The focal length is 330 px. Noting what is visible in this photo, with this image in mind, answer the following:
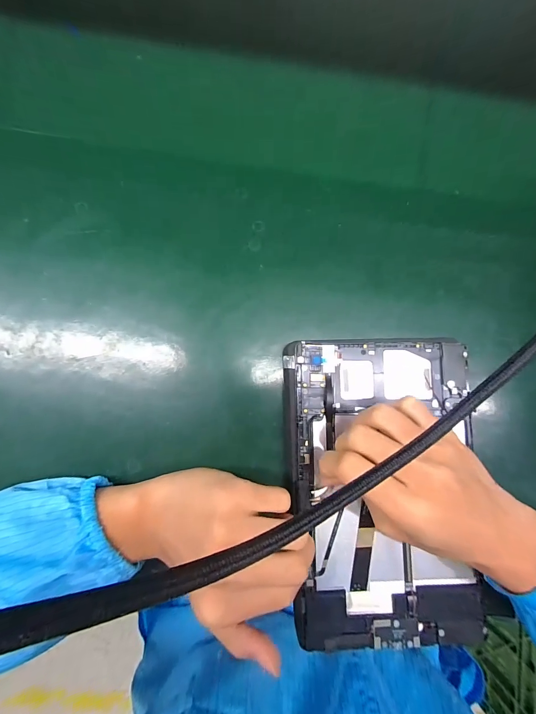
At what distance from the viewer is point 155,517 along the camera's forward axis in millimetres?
236

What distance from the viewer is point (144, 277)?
1.027 ft

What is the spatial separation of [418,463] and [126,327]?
26.1 cm

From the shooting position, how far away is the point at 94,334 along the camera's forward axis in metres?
0.300

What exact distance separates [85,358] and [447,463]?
30.2cm

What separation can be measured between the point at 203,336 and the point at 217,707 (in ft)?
0.907

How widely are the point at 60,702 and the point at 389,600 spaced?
1130mm

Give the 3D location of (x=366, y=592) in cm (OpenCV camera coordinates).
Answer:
(7.9, 18.9, 26.5)

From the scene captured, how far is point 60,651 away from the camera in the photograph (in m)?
0.904

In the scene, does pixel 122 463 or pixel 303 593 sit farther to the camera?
pixel 122 463

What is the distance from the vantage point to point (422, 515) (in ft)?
0.675

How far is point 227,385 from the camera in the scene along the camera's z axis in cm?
30.4

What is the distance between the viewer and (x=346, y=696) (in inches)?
10.21

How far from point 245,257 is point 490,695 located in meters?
0.927

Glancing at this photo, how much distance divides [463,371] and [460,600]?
0.185 meters

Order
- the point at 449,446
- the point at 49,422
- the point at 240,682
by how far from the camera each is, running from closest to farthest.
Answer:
the point at 449,446 < the point at 240,682 < the point at 49,422

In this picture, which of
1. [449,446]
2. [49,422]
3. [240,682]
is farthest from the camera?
[49,422]

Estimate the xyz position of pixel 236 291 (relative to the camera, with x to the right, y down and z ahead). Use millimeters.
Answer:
(-30, -62, 314)

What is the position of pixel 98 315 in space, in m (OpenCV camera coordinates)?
(-0.155, -0.038, 0.301)

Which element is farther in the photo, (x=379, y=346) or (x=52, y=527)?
(x=379, y=346)

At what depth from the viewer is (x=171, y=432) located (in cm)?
29.4

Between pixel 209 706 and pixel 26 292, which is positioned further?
pixel 26 292

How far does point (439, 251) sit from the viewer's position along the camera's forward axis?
0.333m
